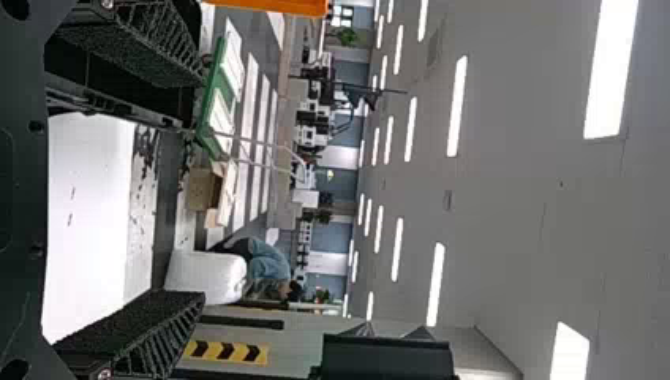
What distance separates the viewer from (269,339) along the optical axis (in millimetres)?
2623

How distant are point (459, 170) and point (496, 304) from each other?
1776mm

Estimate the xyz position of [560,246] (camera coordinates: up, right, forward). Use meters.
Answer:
(-0.393, 1.531, 2.315)

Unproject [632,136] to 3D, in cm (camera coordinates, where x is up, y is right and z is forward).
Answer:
(27.9, 161.1, 183.7)

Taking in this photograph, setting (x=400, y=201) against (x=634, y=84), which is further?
(x=400, y=201)

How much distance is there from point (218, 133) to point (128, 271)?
1.05 metres

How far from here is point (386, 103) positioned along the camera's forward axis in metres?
9.98

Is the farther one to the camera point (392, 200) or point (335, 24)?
point (335, 24)

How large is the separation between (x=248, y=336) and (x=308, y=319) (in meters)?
0.55

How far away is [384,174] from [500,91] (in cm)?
579.5

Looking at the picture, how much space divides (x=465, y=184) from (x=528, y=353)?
6.529ft

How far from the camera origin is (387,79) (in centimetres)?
1009.4

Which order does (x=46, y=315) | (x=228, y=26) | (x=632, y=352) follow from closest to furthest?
(x=46, y=315)
(x=632, y=352)
(x=228, y=26)

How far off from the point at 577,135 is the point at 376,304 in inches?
272.90

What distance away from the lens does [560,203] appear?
236.3 centimetres

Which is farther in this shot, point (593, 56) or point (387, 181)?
point (387, 181)

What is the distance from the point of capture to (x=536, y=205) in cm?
263.2

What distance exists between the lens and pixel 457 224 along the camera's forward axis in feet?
13.62

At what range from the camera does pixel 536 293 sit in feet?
8.23

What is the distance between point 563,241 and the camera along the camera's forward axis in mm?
2285

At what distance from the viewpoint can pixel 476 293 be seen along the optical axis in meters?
3.46

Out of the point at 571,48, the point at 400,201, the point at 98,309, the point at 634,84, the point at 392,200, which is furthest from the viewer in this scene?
the point at 392,200

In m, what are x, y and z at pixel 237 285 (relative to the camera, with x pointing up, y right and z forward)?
(-0.739, -0.739, 2.599)
